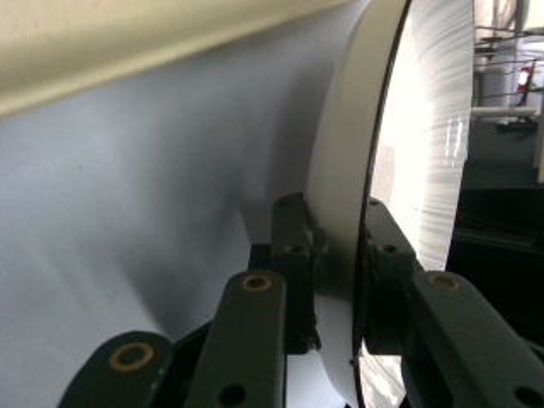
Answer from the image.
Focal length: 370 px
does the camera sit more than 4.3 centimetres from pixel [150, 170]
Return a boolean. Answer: True
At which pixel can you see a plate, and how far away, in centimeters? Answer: [359, 170], 7.8 centimetres
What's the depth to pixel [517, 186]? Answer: 137.2 centimetres.
